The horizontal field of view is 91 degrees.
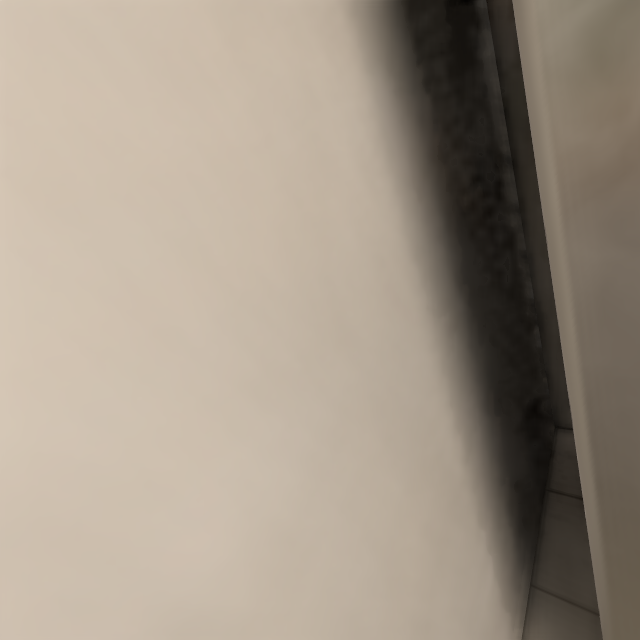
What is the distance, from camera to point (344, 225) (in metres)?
0.323

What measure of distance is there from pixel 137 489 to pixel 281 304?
0.151m

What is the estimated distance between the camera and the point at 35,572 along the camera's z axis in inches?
5.57

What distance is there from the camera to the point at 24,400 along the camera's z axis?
0.143 metres

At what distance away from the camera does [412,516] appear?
385 millimetres

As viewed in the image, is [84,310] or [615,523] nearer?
[84,310]

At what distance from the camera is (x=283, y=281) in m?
0.258

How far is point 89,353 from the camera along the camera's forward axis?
16.1 cm

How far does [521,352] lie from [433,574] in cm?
65.3

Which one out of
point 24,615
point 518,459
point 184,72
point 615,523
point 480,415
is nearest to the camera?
point 24,615

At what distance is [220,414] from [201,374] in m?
0.031

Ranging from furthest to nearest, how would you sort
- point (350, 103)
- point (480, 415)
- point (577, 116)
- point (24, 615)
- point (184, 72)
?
point (480, 415)
point (350, 103)
point (577, 116)
point (184, 72)
point (24, 615)

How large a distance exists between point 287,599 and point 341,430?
0.132m

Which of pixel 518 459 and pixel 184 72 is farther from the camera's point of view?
pixel 518 459

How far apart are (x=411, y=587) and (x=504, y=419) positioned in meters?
0.458

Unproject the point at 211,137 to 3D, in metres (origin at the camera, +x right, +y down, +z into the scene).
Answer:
(-0.076, -0.128, 0.219)

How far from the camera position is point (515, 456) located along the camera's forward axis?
2.458 ft

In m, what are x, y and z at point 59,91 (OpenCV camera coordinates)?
(-0.132, -0.116, 0.159)

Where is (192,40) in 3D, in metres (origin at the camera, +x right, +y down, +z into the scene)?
(-0.087, -0.190, 0.213)

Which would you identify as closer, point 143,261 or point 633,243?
point 143,261

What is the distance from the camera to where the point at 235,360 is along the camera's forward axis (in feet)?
0.727

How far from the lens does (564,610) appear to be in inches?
27.92

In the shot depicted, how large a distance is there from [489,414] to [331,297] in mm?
508
